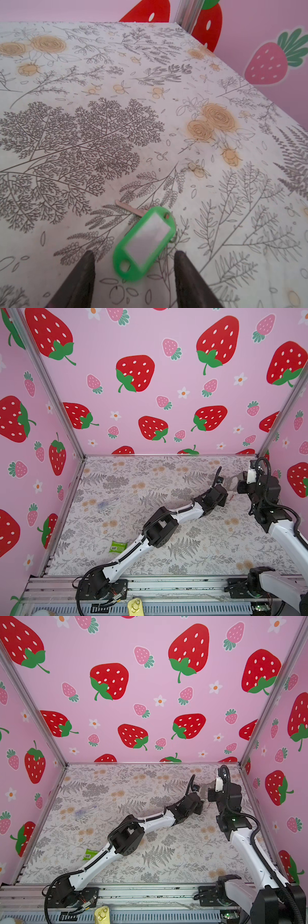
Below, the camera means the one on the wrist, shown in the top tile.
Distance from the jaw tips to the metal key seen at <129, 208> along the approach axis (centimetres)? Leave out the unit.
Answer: 3.3
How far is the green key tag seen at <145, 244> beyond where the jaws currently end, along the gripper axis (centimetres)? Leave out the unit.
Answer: 1.3
